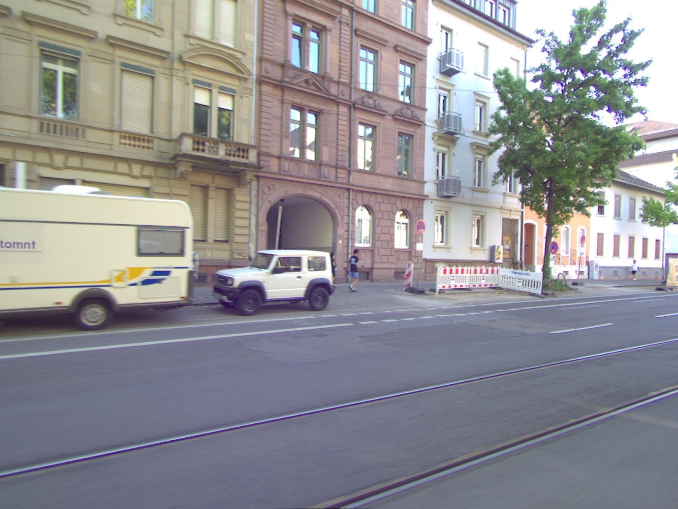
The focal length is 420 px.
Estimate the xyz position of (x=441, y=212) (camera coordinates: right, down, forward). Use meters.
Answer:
(5.94, -2.33, 24.39)

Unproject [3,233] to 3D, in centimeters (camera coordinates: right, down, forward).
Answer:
(-640, -38, 775)

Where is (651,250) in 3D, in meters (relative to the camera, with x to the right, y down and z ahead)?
(30.02, -0.32, 41.10)

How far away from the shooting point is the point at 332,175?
1954cm

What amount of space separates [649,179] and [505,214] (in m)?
31.9

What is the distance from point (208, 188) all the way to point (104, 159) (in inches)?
145

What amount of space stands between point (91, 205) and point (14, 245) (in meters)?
1.53

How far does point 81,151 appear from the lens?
13675 mm

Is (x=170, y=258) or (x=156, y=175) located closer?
(x=170, y=258)

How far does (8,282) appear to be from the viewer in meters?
7.81

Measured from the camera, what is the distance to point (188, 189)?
1601 cm

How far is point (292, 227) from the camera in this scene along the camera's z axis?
918 inches

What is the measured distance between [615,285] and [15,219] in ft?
96.7

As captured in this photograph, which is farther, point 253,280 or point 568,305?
point 568,305

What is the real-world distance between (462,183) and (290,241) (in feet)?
35.1

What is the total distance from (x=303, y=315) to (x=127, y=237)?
472cm

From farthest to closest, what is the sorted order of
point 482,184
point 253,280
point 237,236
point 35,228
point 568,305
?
point 482,184 → point 237,236 → point 568,305 → point 253,280 → point 35,228

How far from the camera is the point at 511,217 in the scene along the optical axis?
28.4m

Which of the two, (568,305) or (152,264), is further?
(568,305)

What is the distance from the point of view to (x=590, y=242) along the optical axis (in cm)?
3411

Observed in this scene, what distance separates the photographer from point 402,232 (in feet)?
75.6

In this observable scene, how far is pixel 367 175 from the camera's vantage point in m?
20.8

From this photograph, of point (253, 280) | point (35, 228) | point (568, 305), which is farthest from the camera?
point (568, 305)
